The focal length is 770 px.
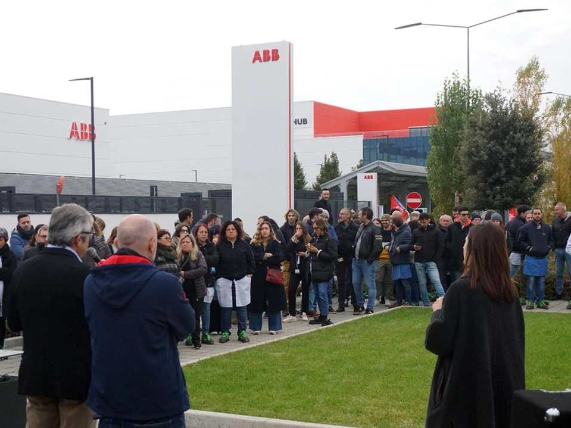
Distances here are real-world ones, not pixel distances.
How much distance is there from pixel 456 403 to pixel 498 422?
0.28m

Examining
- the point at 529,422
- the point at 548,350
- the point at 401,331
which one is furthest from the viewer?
the point at 401,331

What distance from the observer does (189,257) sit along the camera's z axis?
11685 mm

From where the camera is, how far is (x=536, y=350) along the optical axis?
10621 mm

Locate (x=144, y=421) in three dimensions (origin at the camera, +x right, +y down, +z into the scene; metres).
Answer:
(-0.78, 1.14, 4.21)

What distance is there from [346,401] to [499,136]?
21.0 metres

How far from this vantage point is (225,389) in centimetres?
867

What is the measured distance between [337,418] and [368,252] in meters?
8.64

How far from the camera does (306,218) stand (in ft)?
54.7

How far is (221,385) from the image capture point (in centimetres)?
886

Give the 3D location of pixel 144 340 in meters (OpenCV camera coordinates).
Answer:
(-0.78, 0.71, 4.26)

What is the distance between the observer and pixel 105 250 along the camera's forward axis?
445 inches

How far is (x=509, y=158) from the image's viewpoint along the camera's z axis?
26.9 m

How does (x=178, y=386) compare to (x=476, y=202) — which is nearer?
(x=178, y=386)

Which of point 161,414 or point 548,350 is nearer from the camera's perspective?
point 161,414

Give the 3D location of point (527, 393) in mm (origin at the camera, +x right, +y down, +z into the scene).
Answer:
(1179, 878, 3829)

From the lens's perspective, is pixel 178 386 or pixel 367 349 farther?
pixel 367 349

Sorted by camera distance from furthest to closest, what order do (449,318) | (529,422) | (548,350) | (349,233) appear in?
(349,233) → (548,350) → (449,318) → (529,422)

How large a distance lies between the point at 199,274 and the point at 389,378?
149 inches

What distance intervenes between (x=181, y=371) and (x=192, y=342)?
780 centimetres

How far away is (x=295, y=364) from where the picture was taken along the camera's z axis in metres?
10.1

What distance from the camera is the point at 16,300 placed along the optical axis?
4949 mm

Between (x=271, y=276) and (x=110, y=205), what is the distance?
72.6 feet
